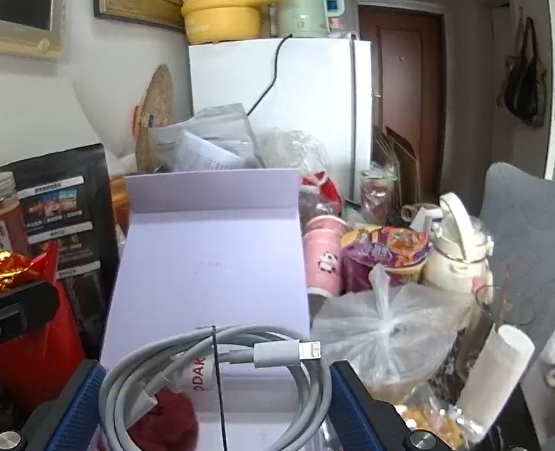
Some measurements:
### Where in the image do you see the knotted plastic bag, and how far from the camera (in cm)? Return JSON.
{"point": [384, 330], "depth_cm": 34}

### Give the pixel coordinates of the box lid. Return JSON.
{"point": [212, 252]}

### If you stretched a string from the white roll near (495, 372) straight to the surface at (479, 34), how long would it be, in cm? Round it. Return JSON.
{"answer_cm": 322}

